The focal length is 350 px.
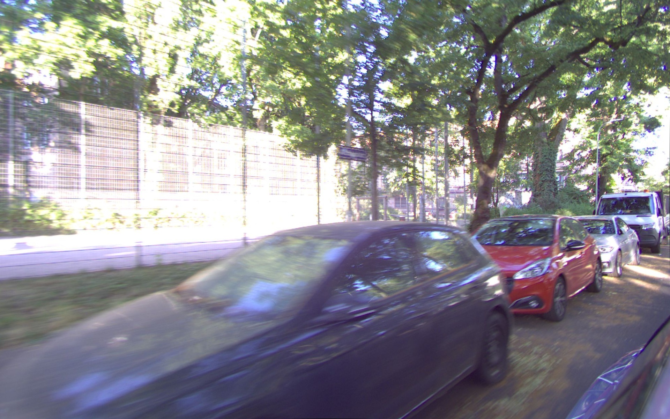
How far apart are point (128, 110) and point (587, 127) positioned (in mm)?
37131

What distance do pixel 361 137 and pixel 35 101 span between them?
6.54m

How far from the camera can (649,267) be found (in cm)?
901

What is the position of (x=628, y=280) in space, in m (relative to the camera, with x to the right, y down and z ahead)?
(6.30, 1.53, 7.31)

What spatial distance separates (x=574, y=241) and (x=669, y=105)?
2981cm

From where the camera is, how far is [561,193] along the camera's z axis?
980 inches

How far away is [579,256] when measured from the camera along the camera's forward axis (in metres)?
5.56

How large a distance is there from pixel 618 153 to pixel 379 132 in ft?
92.4

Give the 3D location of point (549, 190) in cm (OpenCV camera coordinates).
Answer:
(1406, -92, 2223)

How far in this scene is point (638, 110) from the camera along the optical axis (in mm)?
26592

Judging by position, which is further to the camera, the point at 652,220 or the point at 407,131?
the point at 652,220

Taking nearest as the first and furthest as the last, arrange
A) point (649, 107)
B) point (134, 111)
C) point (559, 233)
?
point (559, 233) → point (134, 111) → point (649, 107)

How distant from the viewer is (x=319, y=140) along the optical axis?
826 cm

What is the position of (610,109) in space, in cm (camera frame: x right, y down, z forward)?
(2420, -794, 2989)

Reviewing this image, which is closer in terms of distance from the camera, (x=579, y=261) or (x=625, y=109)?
(x=579, y=261)

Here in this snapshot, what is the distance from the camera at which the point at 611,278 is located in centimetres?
769

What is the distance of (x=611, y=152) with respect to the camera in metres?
29.2

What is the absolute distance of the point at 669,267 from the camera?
887 cm

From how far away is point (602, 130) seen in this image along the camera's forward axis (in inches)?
1124

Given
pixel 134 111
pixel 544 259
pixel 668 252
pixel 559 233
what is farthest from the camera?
pixel 668 252

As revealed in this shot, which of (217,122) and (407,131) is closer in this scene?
(217,122)

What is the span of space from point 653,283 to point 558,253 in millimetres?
3986

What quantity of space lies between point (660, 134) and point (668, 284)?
37217 mm
